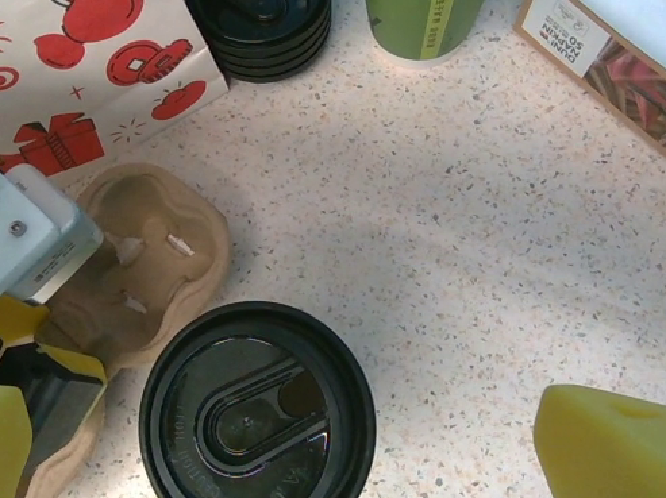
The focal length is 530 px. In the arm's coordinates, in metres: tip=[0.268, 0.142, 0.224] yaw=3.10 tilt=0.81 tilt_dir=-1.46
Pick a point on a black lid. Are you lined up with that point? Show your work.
Black lid: at (260, 413)
Spot straight below the gripper: (325, 406)
Offset right in the picture ≈ -0.023 m
Offset up in the picture ≈ -0.002 m
Picture right, in the arm's axes = (cos(yaw), sin(yaw)) = (cos(3.10), sin(3.10)) = (-0.999, 0.042)
Picture up, in the arm's axes = (-sin(yaw), cos(yaw)) = (-0.042, -0.999)
Move = offset right * picture right + offset up * picture up = -0.023 * (-0.999, 0.042) + (-0.002) * (-0.042, -0.999) = (0.023, 0.001) m
New position = tip + move = (0.268, 0.142) + (0.023, 0.001) = (0.291, 0.143) m
Length of the move = sqrt(0.023^2 + 0.001^2) = 0.023 m
Lined up (within 0.02 m)? 0.023 >= 0.02, so no
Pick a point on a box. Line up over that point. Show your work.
Box: at (613, 2)
Spot straight below the gripper: (325, 406)
Offset right in the picture ≈ 0.168 m
Offset up in the picture ≈ 0.216 m
Picture right, in the arm's axes = (cos(yaw), sin(yaw)) = (cos(3.10), sin(3.10)) = (-0.999, 0.042)
Picture up, in the arm's axes = (-sin(yaw), cos(yaw)) = (-0.042, -0.999)
Move = offset right * picture right + offset up * picture up = 0.168 * (-0.999, 0.042) + 0.216 * (-0.042, -0.999) = (-0.177, -0.209) m
New position = tip + move = (0.268, 0.142) + (-0.177, -0.209) = (0.091, -0.067) m
Length of the move = sqrt((-0.177)^2 + (-0.209)^2) = 0.274 m
Lined up already (within 0.02 m)? 0.274 >= 0.02, so no
